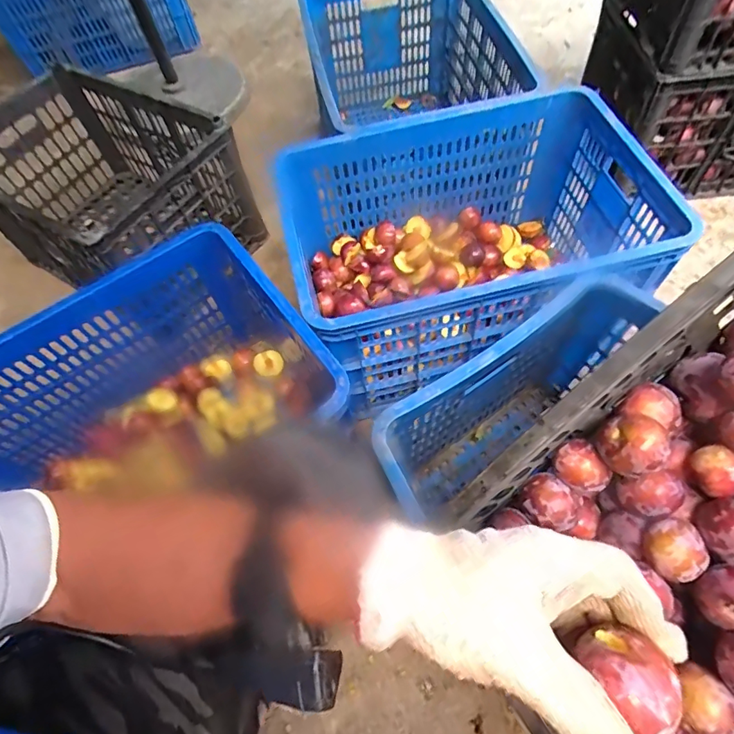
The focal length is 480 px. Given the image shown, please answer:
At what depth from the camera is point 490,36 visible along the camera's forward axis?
3.427 feet

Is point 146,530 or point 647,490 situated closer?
point 146,530

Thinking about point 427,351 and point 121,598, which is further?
point 427,351

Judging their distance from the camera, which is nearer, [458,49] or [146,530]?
[146,530]

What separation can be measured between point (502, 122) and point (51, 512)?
2.848 feet

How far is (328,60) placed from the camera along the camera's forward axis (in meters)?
1.208

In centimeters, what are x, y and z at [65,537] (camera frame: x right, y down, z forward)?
(-17.3, 9.8, 27.5)

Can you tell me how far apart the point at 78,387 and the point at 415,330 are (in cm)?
52.2

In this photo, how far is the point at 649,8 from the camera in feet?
3.088

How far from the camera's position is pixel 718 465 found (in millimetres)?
410

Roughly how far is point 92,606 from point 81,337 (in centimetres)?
49.4

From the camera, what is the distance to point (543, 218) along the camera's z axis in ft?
3.315

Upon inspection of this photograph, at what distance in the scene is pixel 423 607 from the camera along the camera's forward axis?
0.246 metres

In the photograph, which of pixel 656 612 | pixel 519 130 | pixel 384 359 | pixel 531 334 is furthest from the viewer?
pixel 519 130

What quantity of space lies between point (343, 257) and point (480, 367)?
1.502 feet

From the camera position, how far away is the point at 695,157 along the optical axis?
100.4 centimetres

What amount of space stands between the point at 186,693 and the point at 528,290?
56.3 centimetres

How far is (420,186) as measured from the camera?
90.8 centimetres

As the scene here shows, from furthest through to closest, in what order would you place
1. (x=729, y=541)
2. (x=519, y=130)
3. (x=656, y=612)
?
(x=519, y=130) > (x=729, y=541) > (x=656, y=612)

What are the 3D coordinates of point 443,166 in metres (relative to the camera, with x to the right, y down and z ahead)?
(0.141, -0.370, 0.883)

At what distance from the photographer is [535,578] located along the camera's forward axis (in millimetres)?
245

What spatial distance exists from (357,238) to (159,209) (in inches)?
14.33

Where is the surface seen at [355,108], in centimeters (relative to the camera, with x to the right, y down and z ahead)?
(-3.2, -73.2, 135.2)
